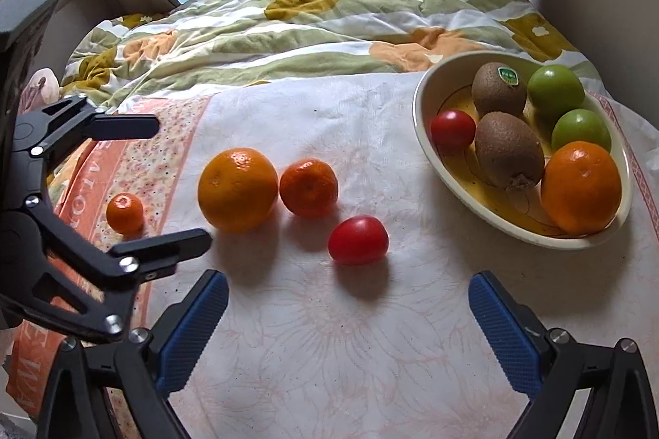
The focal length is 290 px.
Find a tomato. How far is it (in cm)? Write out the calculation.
Location: (358, 240)
Edges: (327, 243), (388, 236)
Apparent size = sqrt((388 - 327)**2 + (243 - 236)**2) = 61 px
True size ~ 3.6 cm
Distance from the camera = focal length * true size / apparent size = 290 * 3.6 / 61 = 17.1 cm
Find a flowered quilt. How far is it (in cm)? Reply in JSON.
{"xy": [298, 25], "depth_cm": 66.5}
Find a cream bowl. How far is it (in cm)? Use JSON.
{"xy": [424, 143], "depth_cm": 18.0}
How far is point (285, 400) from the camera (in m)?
0.136
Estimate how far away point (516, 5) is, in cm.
64.4
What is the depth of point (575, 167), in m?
0.135
